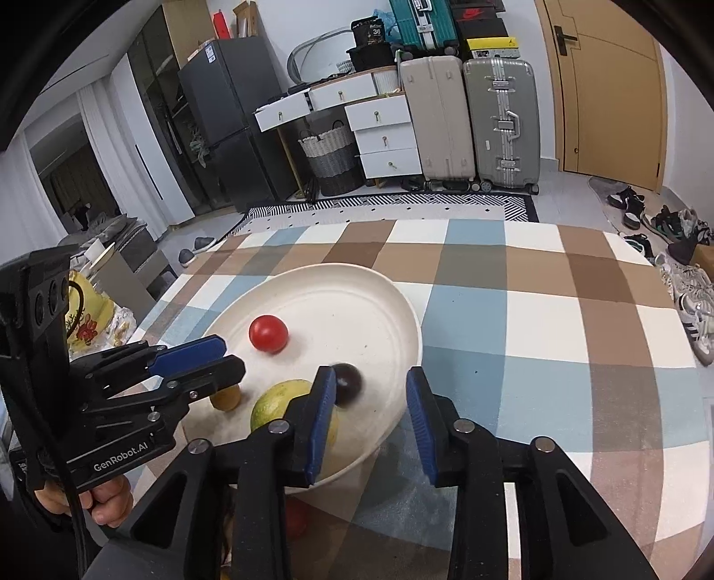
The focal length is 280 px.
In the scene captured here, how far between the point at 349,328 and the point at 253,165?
2.030 metres

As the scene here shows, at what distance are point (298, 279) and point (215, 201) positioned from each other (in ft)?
9.026

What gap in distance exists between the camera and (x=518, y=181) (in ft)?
3.920

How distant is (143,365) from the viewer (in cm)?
13.6

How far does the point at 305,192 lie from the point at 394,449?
2.027 m

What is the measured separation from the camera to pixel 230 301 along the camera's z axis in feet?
0.993

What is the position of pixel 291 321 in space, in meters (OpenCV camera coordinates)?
(-0.071, 0.012, 0.240)

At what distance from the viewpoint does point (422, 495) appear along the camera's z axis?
123 millimetres

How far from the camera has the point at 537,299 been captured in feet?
0.635

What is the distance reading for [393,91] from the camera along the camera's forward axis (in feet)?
3.683

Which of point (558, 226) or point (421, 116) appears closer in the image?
point (558, 226)

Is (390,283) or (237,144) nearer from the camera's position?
(390,283)

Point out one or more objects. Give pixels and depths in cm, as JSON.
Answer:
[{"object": "small brown fruit", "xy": [226, 397], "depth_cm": 17.5}, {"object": "dark plum", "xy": [348, 384], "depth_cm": 16.4}, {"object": "red tomato", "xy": [268, 333], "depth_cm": 20.3}, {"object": "red fruit", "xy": [296, 518], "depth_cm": 10.8}, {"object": "green-yellow round fruit", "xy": [279, 402], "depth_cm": 12.9}]

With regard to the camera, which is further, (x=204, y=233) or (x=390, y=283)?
(x=204, y=233)

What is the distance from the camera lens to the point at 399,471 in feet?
0.445

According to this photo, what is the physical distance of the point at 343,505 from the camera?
127mm

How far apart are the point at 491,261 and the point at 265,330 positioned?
0.209 m

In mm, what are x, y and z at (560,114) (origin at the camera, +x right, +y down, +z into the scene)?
(1280, -1306, 1143)
